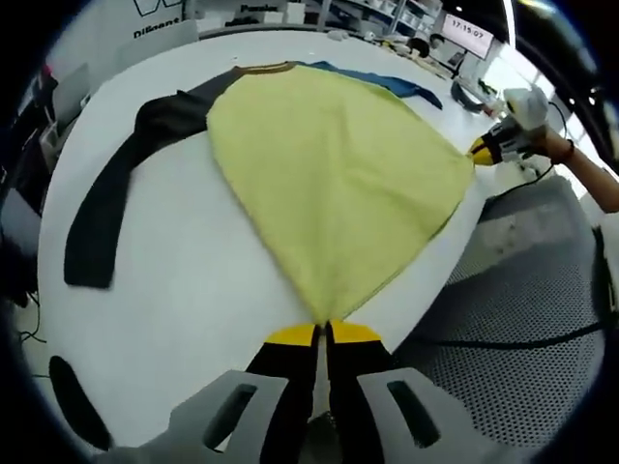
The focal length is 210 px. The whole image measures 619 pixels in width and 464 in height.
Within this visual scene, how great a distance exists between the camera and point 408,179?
20.8cm

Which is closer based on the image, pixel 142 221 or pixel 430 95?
pixel 142 221

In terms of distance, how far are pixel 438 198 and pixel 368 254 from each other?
0.418 feet

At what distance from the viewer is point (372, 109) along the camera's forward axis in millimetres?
280

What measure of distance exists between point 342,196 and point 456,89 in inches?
34.33

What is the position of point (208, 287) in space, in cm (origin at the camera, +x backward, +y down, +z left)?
(-12.6, 3.9, 7.4)

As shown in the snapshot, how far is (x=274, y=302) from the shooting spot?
0.131 m

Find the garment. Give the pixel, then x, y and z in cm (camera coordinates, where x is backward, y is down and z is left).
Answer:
[329, 185], at (-17.7, -4.1, -1.3)

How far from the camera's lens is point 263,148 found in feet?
0.628

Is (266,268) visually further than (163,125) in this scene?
No

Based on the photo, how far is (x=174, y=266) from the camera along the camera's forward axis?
0.415 feet

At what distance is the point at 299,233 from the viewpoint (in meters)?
0.156

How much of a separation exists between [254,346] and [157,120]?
0.295 metres

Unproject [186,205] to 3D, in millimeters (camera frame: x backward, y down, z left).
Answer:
(-150, -23, 109)

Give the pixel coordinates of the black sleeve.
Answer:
(117, 193)

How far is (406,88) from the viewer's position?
400mm

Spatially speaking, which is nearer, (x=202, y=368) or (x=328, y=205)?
(x=202, y=368)

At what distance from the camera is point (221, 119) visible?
204 mm

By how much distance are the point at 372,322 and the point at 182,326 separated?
0.136 m

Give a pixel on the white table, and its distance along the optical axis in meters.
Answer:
[185,290], 0.121 meters
